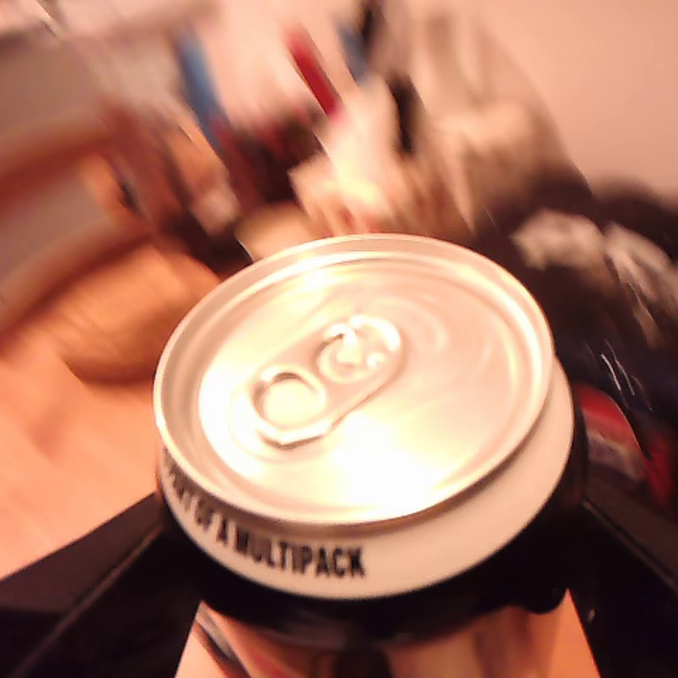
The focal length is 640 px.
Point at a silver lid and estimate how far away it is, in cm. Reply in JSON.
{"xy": [360, 375], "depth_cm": 7.9}
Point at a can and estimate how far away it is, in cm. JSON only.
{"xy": [370, 473], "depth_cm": 6.9}
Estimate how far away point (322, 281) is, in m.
0.096
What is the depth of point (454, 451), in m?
0.070
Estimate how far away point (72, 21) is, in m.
0.632
